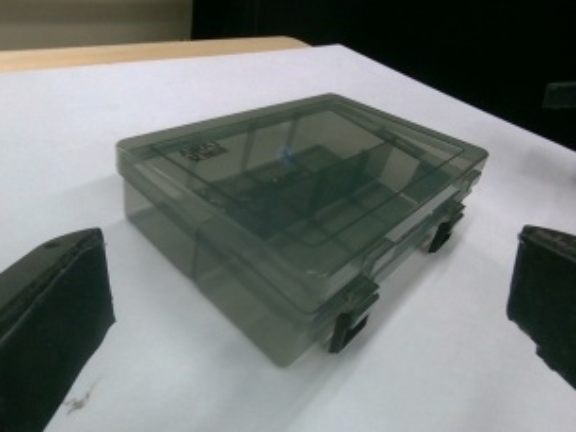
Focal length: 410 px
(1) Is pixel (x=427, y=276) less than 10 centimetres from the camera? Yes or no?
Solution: No
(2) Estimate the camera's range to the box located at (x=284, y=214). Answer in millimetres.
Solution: 244 millimetres
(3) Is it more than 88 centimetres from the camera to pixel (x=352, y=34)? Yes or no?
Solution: Yes
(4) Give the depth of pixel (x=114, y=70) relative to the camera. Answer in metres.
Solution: 0.376 metres
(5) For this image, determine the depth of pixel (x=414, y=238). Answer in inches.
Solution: 8.9 inches
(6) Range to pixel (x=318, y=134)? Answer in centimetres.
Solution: 35.0 centimetres
